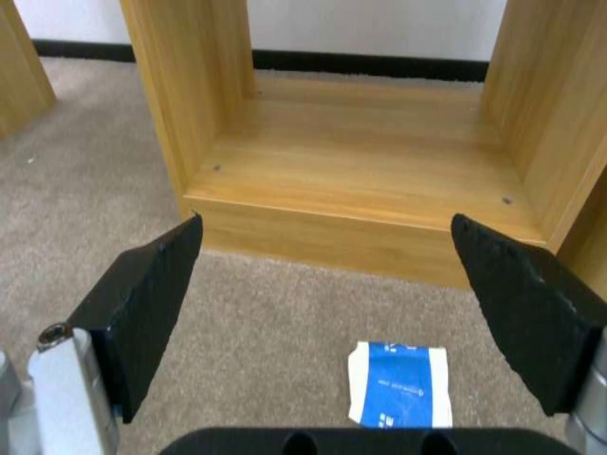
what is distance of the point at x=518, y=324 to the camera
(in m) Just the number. 0.089
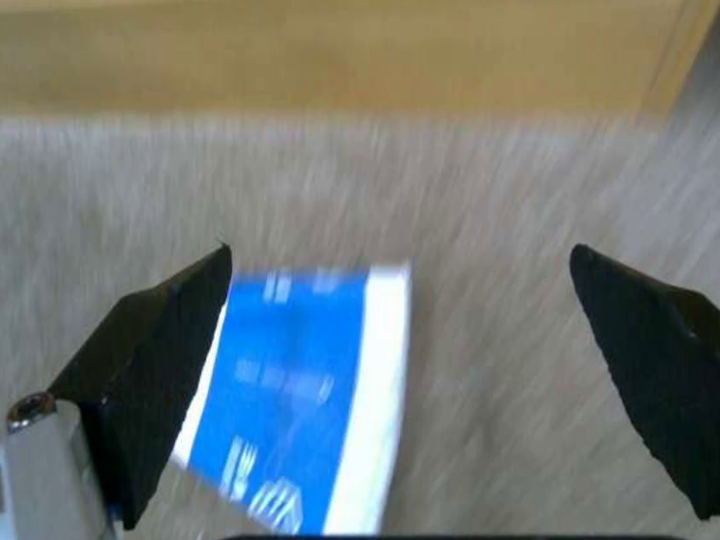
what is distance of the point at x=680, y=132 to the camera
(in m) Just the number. 0.256
